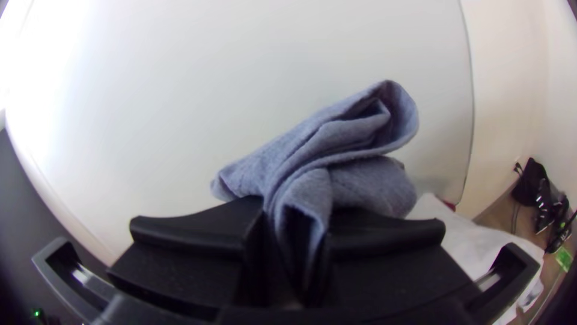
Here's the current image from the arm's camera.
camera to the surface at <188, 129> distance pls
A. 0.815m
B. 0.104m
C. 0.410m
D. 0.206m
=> C.
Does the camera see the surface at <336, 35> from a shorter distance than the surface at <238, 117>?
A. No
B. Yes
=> B.
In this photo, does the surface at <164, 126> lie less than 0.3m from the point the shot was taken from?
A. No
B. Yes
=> A.
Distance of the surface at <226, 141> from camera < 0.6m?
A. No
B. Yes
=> B.
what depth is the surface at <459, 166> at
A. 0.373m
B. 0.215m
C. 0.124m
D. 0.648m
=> A.
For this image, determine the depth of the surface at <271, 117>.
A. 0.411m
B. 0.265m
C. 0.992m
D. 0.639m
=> A.
